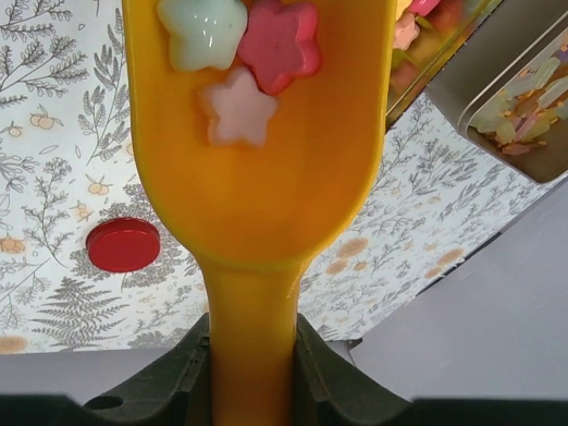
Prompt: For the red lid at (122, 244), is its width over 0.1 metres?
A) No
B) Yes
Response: A

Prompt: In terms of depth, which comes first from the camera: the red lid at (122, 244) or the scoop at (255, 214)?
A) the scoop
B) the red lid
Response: A

